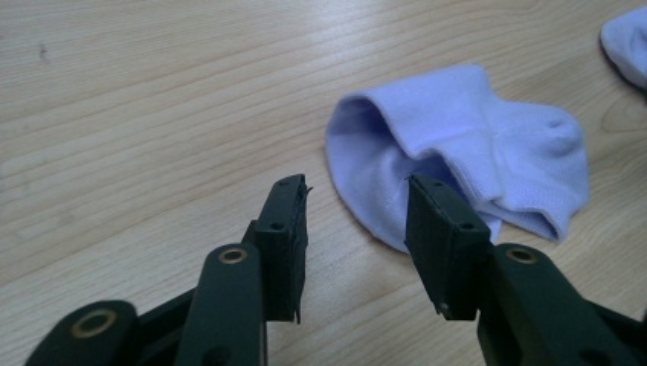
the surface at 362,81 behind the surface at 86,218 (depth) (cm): 4.6
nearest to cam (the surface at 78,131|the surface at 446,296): surface at 446,296
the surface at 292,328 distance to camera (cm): 11.4
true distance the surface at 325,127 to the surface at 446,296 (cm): 10.2
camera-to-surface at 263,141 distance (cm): 15.3
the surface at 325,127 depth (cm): 15.9
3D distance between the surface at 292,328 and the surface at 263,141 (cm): 8.2
